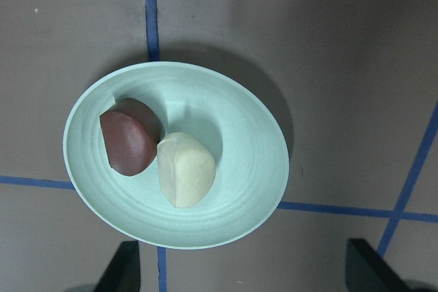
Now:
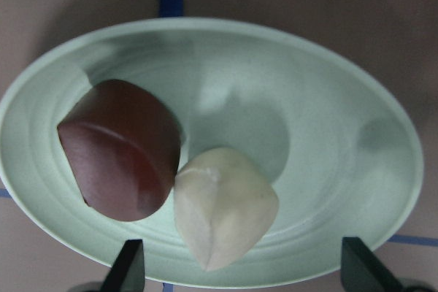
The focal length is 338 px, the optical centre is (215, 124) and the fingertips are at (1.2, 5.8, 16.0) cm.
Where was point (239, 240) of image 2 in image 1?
[190, 177]
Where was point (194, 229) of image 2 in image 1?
[167, 175]
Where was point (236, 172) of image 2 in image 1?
[187, 139]
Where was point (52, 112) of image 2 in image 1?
[94, 119]
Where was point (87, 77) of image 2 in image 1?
[114, 98]
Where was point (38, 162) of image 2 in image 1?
[83, 151]
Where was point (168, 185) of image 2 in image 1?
[153, 149]
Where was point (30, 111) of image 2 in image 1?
[84, 117]
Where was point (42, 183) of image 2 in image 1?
[83, 166]
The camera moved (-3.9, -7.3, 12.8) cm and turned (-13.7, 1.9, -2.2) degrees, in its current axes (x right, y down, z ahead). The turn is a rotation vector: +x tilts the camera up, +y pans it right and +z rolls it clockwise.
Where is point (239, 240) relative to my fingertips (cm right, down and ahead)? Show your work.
Same point in image 1: (190, 177)
Lens distortion: small
Corrected for the turn = (190, 177) rotated by (13.7, -1.9, 2.2) degrees = (178, 95)
Parallax in y = 95 - 240 = -145 px
Pixels from centre = 95 - 124 = -29 px
Depth = (focal length × move down - pixels from centre × move ahead) / parallax = (338 × (-7.3) - (-29) × 12.8) / (-145) = (-2467.4 - (-371.2)) / (-145) = -2096.2 / (-145) = 14.5 cm
Right of the camera = (x - centre x) × depth / focal length = (239 - 215) × 14.5 / 338 = 1.0 cm
Down from the camera = (y - centre y) × depth / focal length = (240 - 124) × 14.5 / 338 = 5.0 cm
Offset = (right, down, depth) - fingertips = (1.0, 5.0, 14.5) - (1.2, 5.8, 16.0) = (-0.2, -0.8, -1.5) cm
Between the fingers? maybe
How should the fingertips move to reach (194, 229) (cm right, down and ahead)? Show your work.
Same point in image 1: (167, 175)
Lens distortion: small
Corrected for the turn = (167, 175) rotated by (13.7, -1.9, 2.2) degrees = (155, 92)
Parallax in y = 92 - 229 = -137 px
Pixels from centre = 92 - 124 = -32 px
Depth = (focal length × move down - pixels from centre × move ahead) / parallax = (338 × (-7.3) - (-32) × 12.8) / (-137) = (-2467.4 - (-409.6)) / (-137) = -2057.8 / (-137) = 15.0 cm
Right of the camera = (x - centre x) × depth / focal length = (194 - 215) × 15.0 / 338 = -0.9 cm
Down from the camera = (y - centre y) × depth / focal length = (229 - 124) × 15.0 / 338 = 4.7 cm
Offset = (right, down, depth) - fingertips = (-0.9, 4.7, 15.0) - (1.2, 5.8, 16.0) = (-2.1, -1.1, -1.0) cm
Between the fingers? maybe
